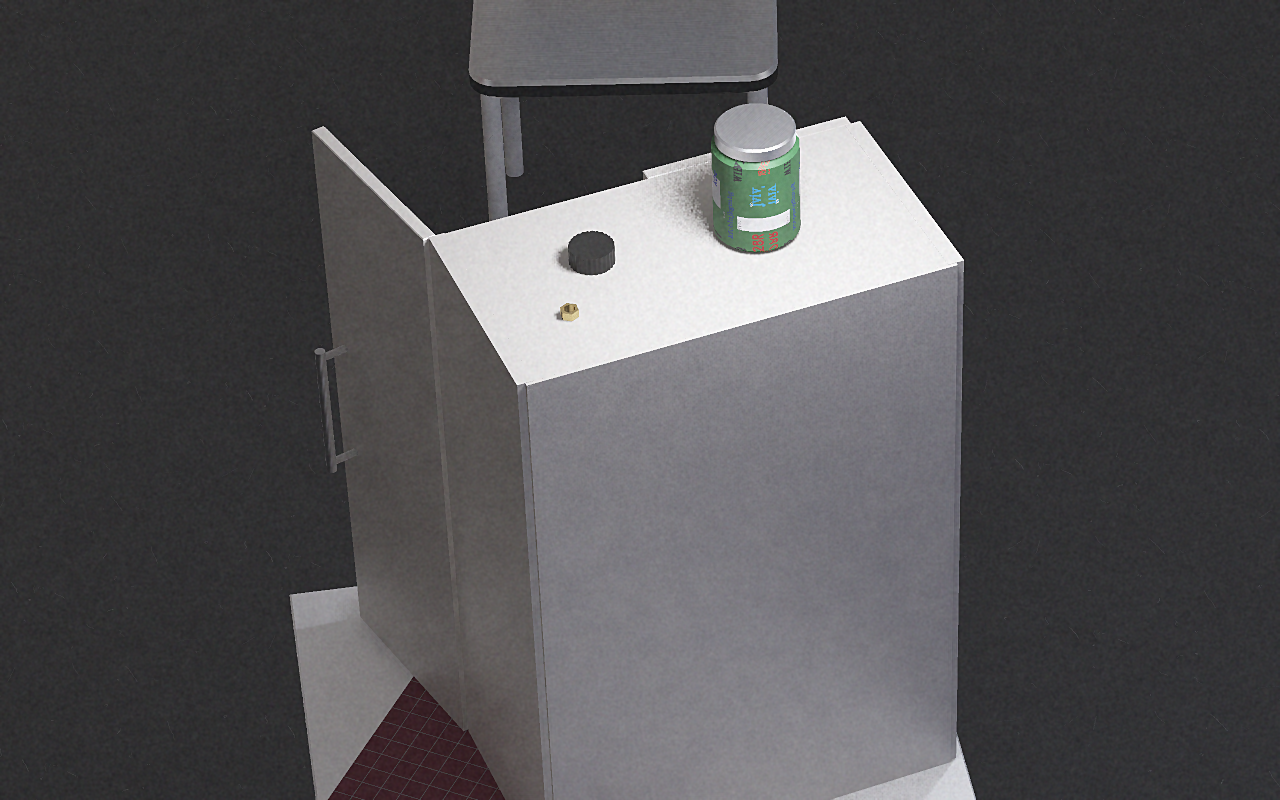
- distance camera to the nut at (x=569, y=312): 13.9 feet.
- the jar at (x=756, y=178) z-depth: 13.9 feet.
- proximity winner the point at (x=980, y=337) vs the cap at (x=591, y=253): The cap at (x=591, y=253).
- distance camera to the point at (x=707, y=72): 21.0 feet.
